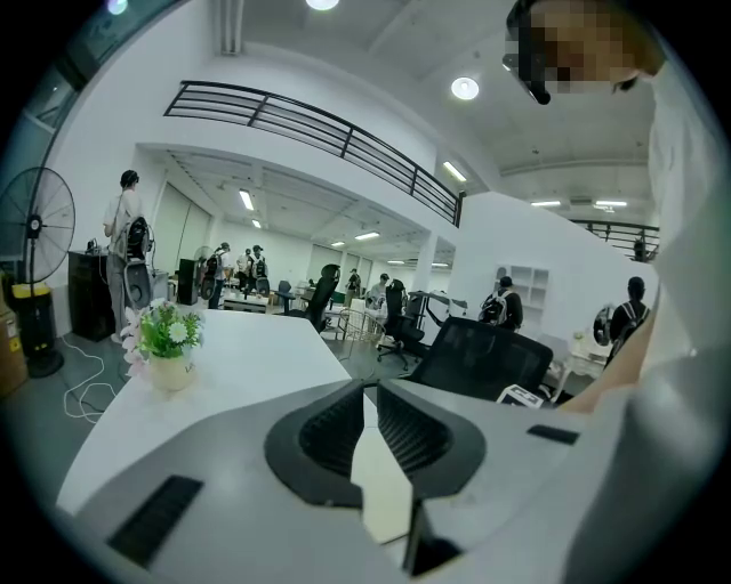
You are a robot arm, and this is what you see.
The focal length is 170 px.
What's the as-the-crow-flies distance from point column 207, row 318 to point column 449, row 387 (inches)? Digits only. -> 43.9
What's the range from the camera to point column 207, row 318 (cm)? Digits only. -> 62.1
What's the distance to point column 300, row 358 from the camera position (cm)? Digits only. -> 55.9
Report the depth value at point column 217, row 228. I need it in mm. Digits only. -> 4498
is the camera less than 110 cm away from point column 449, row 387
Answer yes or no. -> yes
